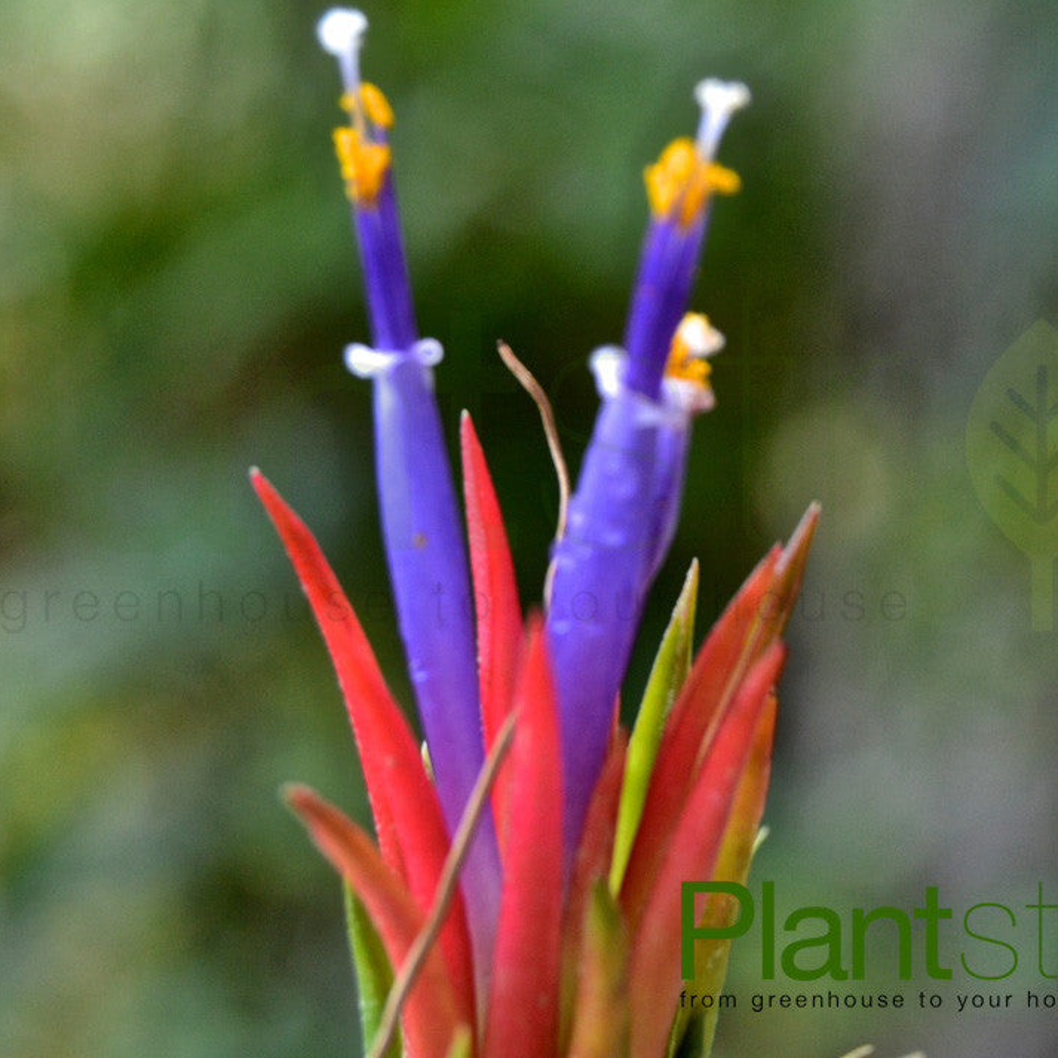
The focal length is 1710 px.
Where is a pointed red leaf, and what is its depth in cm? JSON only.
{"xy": [379, 738], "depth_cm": 8.7}
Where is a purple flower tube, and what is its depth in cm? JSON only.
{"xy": [417, 474], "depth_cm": 8.8}
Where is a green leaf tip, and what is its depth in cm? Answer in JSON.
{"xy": [653, 718], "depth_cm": 9.2}
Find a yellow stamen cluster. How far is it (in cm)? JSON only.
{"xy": [361, 144], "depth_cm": 8.8}
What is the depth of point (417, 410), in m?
0.089
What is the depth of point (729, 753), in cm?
8.4
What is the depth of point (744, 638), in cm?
9.1
